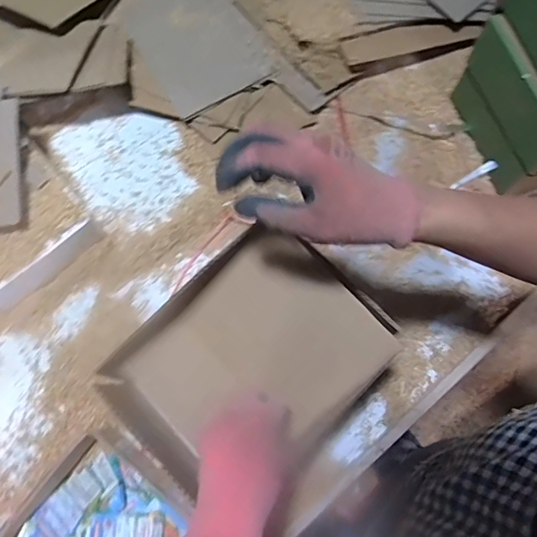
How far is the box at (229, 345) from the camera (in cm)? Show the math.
Endpoints: (156, 458), (345, 278)
Physical span ≈ 25.9 cm
Span in the image = √((345 − 156)² + (458 − 278)²) = 261 px
Focal length ≈ 480 px
Distance = focal length × physical span ÷ span in the image = 480 × 25.9 ÷ 261 = 47.6 cm
